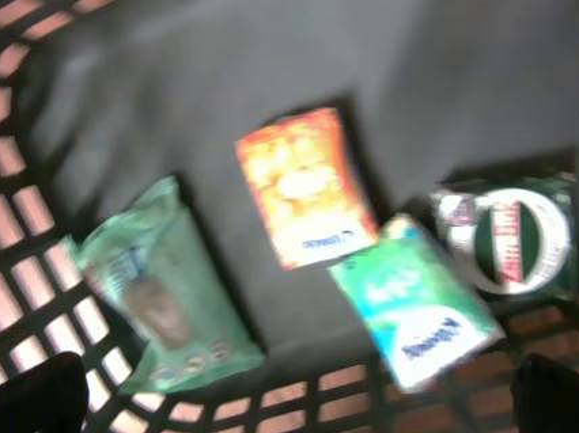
camera range to the snack bag @ (430,322): 205 mm
range to the package @ (302,181): 222 mm
the snack bag @ (430,322) sideways distance from gripper: 63 mm to the right
lateral correction for the package @ (302,181): 4 mm to the right
